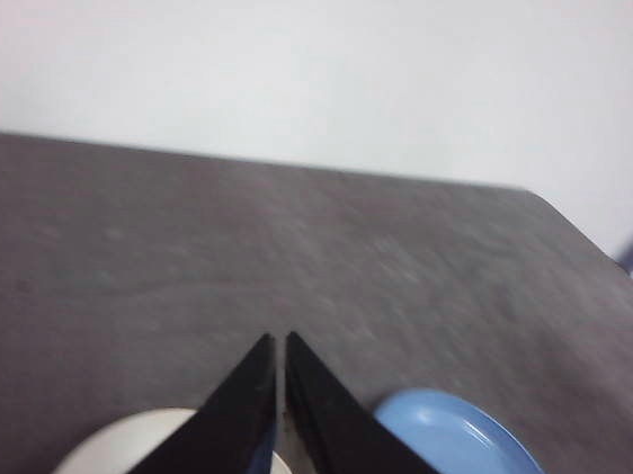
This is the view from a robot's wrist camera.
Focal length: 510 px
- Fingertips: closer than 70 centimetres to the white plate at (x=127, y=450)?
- yes
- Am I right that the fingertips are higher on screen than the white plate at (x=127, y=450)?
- yes
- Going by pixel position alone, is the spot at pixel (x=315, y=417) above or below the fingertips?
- below
